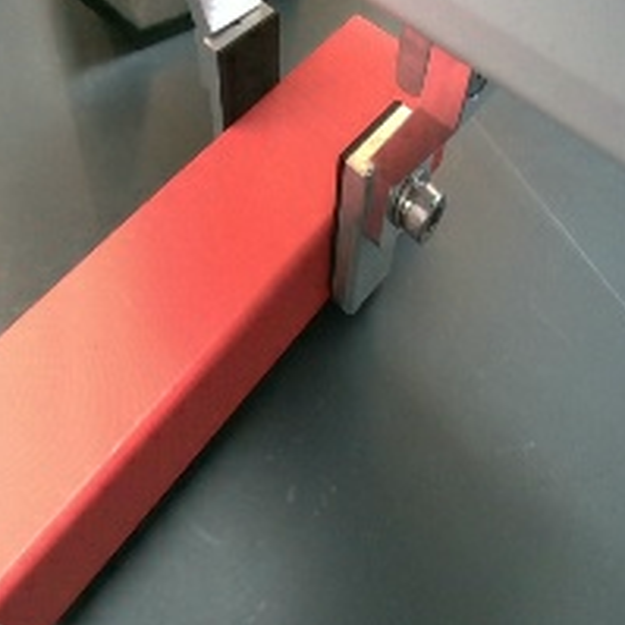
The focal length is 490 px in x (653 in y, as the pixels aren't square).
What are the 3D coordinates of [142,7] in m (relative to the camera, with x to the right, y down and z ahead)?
(-0.074, -0.100, 0.208)

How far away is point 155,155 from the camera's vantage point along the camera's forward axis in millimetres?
177

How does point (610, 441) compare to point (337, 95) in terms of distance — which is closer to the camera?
point (610, 441)

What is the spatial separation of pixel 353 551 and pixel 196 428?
1.78 inches

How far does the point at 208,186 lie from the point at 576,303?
0.11m

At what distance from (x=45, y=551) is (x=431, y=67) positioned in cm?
11.6

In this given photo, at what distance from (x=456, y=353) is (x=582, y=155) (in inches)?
3.16

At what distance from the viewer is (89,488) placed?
0.10m

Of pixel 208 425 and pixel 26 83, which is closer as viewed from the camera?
pixel 208 425

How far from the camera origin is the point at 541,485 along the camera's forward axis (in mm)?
125

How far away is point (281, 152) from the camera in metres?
0.14

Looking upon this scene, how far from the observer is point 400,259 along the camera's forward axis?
0.511 ft

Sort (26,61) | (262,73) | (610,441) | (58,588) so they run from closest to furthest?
(58,588) < (610,441) < (262,73) < (26,61)

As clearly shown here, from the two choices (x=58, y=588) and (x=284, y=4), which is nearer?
(x=58, y=588)

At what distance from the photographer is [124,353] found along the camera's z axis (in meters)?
0.12

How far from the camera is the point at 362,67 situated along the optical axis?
6.31 inches

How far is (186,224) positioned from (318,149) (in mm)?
42

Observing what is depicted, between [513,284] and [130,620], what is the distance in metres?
0.13

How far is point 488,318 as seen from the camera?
146 millimetres

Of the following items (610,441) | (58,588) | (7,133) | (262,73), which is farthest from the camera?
(7,133)

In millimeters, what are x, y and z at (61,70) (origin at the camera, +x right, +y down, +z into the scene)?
(-107, -78, 201)

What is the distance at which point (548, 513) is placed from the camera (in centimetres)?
12.2

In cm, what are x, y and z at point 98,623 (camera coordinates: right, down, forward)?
(-4.9, 5.4, 10.9)
